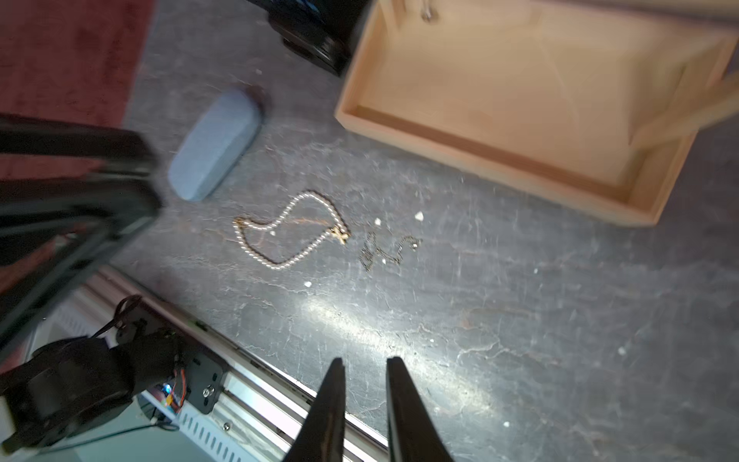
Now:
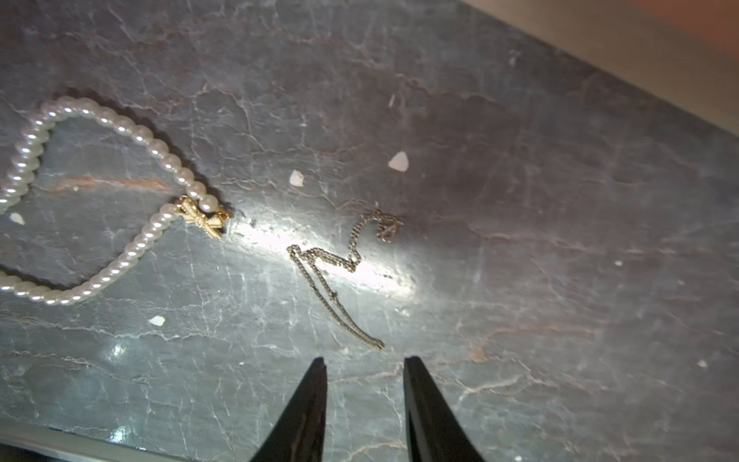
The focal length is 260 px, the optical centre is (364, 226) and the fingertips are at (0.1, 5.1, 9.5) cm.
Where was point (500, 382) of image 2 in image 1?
[481, 347]
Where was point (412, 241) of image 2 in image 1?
[425, 251]
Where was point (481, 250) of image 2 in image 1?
[459, 258]
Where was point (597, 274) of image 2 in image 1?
[525, 276]
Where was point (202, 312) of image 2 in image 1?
[328, 281]
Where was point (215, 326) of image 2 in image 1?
[332, 289]
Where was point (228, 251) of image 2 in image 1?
[346, 251]
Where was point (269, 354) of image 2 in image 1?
[353, 309]
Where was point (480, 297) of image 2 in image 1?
[462, 285]
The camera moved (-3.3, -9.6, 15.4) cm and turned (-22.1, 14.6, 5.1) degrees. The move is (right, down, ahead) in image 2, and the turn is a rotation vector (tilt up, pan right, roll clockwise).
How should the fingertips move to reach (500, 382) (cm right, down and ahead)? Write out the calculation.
In image 1: (481, 347)
Lens distortion: small
With the camera's turn undone = (481, 347) rotated by (22.1, -14.6, -5.1) degrees = (406, 228)
Shift in y = 228 - 382 = -154 px
Pixels from centre = 228 - 226 = 2 px
Depth = (focal length * move down - pixels from centre * move ahead) / shift = (260 * (-9.6) - 2 * 15.4) / (-154) = (-2496 - 30.8) / (-154) = -2526.8 / (-154) = 16.4 cm
Right of the camera ~ 8.6 cm
Down from the camera ~ 9.2 cm
Offset = (right, down, depth) - fingertips = (8.6, 9.2, 16.4) - (0.1, 5.1, 9.5) = (8.5, 4.1, 6.9) cm
Between the fingers? no
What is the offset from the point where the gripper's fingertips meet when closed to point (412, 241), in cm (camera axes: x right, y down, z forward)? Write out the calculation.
In image 1: (425, 251)
Lens distortion: small
With the camera's turn undone = (425, 251) rotated by (22.1, -14.6, -5.1) degrees = (355, 146)
Shift in y = 146 - 241 = -95 px
Pixels from centre = 146 - 226 = -80 px
Depth = (focal length * move down - pixels from centre * move ahead) / shift = (260 * (-9.6) - (-80) * 15.4) / (-95) = (-2496 - (-1232)) / (-95) = -1264 / (-95) = 13.3 cm
Right of the camera = (x - centre x) * depth / focal length = (412 - 364) * 13.3 / 260 = 2.5 cm
Down from the camera = (y - centre y) * depth / focal length = (241 - 226) * 13.3 / 260 = 0.8 cm
Offset = (right, down, depth) - fingertips = (2.5, 0.8, 13.3) - (0.1, 5.1, 9.5) = (2.4, -4.3, 3.8) cm
Between the fingers? no
